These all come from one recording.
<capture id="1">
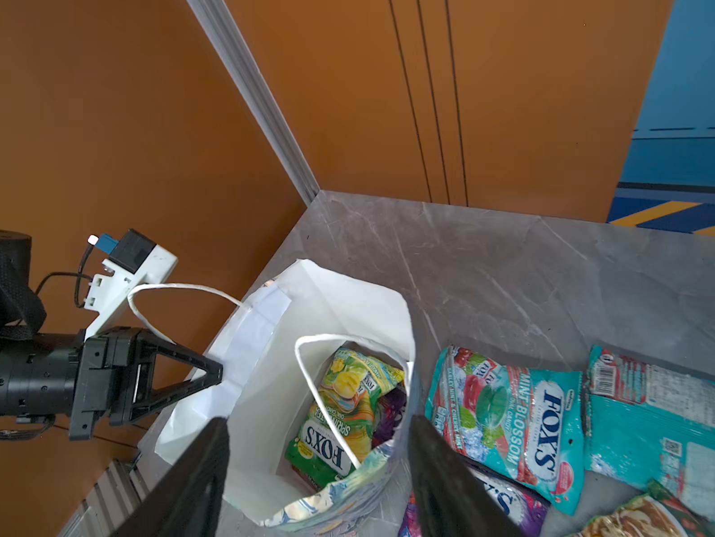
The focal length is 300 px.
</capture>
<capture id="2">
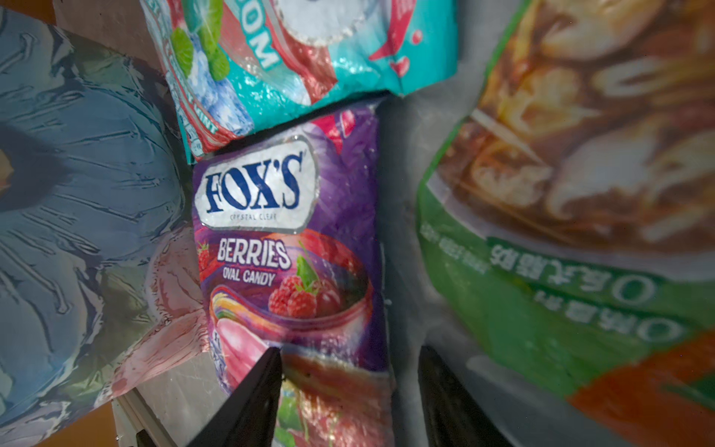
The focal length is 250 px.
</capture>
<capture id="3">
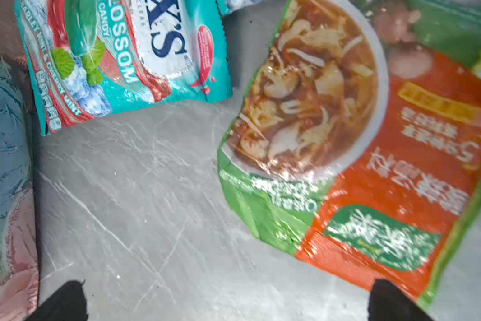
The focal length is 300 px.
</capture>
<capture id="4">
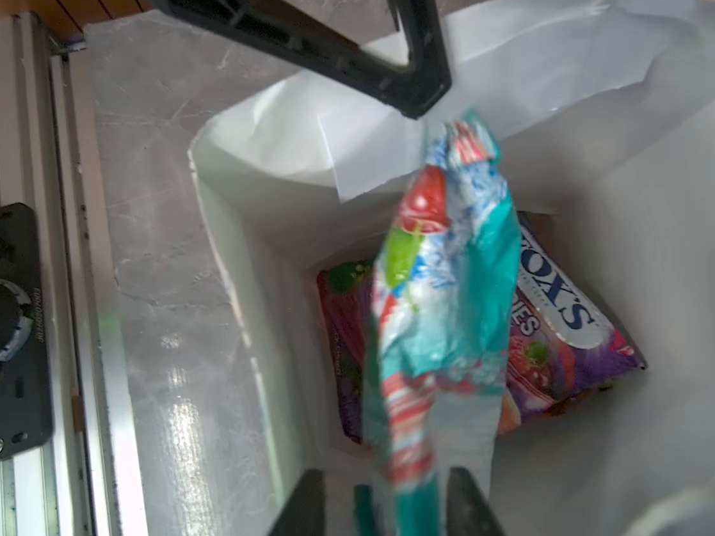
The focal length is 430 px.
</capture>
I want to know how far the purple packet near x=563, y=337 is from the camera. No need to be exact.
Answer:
Roughly 25 cm.
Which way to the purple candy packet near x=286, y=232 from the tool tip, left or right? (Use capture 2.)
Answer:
Left!
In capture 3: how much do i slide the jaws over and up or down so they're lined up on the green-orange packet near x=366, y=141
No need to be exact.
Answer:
Slide 7 cm to the right and 1 cm up.
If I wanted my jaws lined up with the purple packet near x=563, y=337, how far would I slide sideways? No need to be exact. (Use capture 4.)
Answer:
My estimate is 11 cm to the right.
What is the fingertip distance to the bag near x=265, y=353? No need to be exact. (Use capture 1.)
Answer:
24 cm, roughly.
